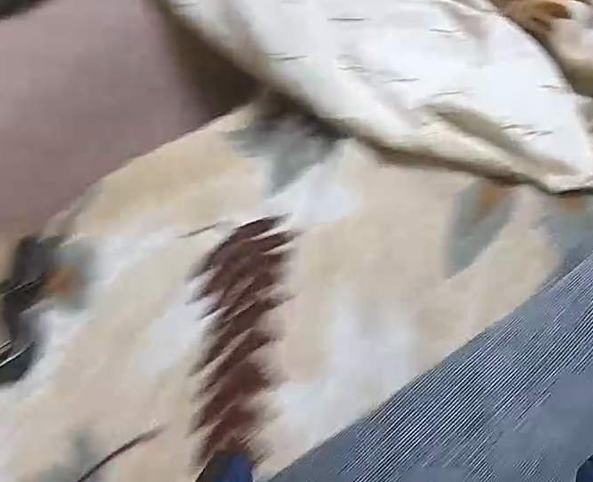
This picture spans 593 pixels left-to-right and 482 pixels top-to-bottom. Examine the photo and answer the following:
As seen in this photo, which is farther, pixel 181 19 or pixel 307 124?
pixel 181 19

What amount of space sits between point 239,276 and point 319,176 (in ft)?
0.261

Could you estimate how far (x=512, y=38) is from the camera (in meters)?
0.339

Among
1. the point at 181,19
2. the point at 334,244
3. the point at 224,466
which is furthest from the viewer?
the point at 181,19

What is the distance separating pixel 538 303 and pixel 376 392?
0.269 feet

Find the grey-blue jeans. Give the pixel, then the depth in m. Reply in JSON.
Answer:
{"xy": [534, 451], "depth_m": 0.179}

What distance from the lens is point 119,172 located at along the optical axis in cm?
38.5

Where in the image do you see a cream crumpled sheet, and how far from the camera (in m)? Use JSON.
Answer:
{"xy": [382, 39], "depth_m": 0.346}

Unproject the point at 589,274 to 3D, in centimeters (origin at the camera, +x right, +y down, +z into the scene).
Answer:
(12.8, 1.3, 21.7)

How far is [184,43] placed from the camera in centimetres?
41.5

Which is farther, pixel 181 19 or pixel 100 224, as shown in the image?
pixel 181 19

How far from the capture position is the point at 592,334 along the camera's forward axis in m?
0.200

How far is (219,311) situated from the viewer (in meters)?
0.287

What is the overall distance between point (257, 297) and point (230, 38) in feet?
0.621

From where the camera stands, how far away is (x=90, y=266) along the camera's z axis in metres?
0.342

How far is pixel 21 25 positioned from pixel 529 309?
0.410 m

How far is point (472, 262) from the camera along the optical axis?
0.860 feet

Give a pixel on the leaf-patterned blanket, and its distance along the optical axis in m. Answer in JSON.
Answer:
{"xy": [114, 361], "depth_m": 0.288}

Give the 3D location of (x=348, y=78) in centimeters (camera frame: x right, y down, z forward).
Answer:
(3.0, -10.3, 33.5)

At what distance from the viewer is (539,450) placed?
179mm
